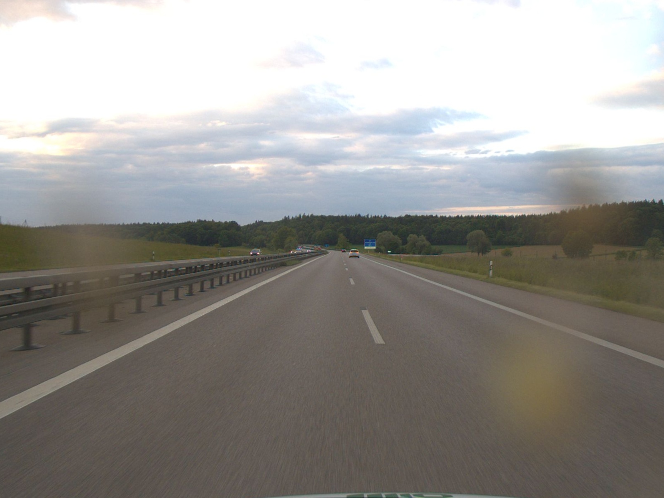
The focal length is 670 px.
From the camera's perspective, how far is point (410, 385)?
24.6 ft

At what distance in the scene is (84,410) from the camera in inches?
249

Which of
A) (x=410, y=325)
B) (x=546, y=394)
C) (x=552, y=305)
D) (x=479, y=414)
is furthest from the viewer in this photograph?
(x=552, y=305)

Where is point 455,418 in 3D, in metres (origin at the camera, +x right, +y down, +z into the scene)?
(1.12, 1.46, 6.00)

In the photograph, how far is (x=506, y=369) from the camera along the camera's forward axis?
8.47m

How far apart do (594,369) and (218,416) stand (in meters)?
5.14

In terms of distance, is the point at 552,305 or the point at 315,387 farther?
the point at 552,305

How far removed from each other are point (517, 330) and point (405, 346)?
326 centimetres

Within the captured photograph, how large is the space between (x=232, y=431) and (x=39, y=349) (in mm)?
6111

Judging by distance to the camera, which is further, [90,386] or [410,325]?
[410,325]

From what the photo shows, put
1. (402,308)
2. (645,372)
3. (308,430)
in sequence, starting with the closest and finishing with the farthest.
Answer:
1. (308,430)
2. (645,372)
3. (402,308)

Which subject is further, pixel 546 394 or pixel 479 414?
pixel 546 394

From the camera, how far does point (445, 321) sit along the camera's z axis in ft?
46.3

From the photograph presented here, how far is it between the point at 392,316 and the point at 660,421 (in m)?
9.26

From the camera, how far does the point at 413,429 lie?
562 cm

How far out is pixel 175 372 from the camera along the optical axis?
812 centimetres

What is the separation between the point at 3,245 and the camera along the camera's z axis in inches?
2138

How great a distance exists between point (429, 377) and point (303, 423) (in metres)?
2.57

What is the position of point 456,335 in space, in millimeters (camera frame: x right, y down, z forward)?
(2205, 1462, 11818)

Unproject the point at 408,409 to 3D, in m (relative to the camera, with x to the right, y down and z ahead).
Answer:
(0.73, 1.46, 6.36)

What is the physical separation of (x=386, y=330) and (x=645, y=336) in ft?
15.8

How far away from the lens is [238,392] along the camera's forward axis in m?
7.04

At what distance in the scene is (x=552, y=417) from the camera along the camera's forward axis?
6066 millimetres
